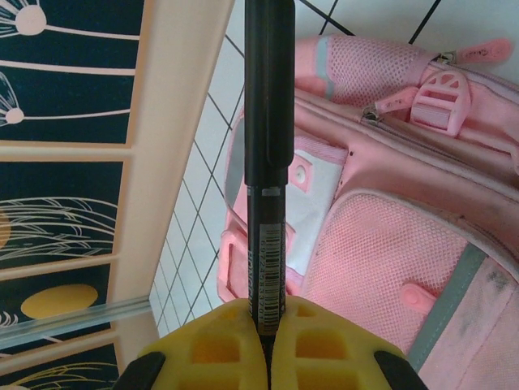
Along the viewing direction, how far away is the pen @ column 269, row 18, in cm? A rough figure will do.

I'd estimate 7 cm.

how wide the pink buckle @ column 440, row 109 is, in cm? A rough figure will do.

It measures about 3 cm.

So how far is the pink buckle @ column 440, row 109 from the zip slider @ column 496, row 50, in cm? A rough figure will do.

About 6 cm apart.

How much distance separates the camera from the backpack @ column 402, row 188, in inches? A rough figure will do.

The backpack @ column 402, row 188 sits about 8 in away.

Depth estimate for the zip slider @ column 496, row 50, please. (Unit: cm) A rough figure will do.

The camera is 20 cm from the zip slider @ column 496, row 50.

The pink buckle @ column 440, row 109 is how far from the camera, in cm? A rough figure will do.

Close to 19 cm.

